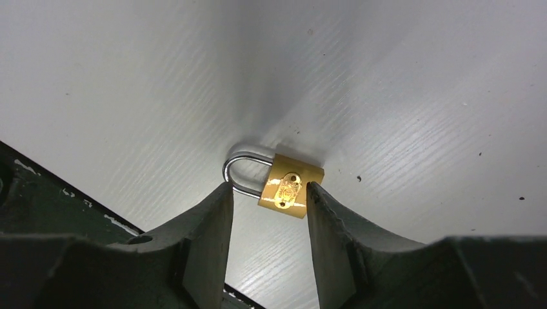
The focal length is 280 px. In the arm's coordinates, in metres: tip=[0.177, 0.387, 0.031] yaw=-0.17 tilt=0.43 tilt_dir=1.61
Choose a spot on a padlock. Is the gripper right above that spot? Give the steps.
Padlock: pixel (282, 196)
Going straight down, the gripper lands at: (272, 168)
Offset right in the image ≈ 0.006 m
Offset up in the image ≈ -0.018 m
Image right, in the arm's axes = (cos(yaw), sin(yaw)) = (cos(-0.17), sin(-0.17)) = (0.986, -0.169)
Image up, in the arm's axes = (-sin(yaw), cos(yaw)) = (0.169, 0.986)
Move = offset right × image right + offset up × image up = 0.006 × (0.986, -0.169) + (-0.018) × (0.169, 0.986) = (0.003, -0.019) m
New position = tip + move = (0.177, 0.387) + (0.003, -0.019) = (0.180, 0.368) m
Length of the move = √(0.003² + (-0.019)²) = 0.019 m
Lined up (within 0.02 m)? 0.019 < 0.02, so yes
